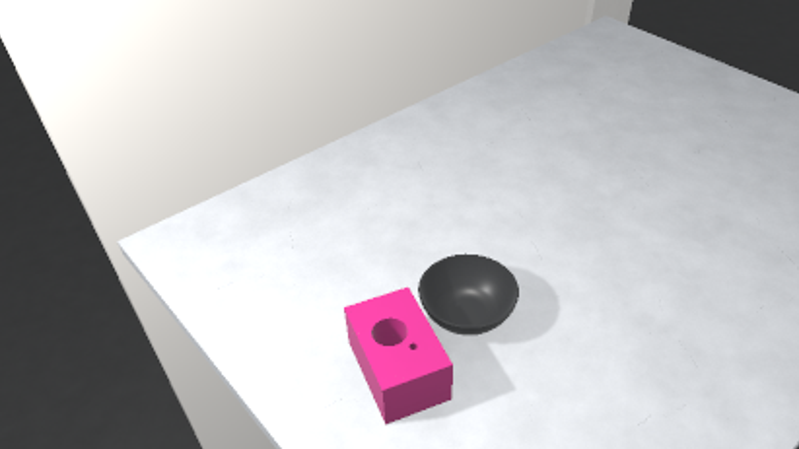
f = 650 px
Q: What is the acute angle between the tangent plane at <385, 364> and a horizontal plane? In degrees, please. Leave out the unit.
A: 1
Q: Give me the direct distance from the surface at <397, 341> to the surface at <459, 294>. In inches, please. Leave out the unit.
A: 5
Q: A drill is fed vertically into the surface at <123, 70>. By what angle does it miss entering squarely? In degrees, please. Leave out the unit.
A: 90
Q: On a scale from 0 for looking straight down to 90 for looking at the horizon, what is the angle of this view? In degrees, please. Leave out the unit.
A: 49
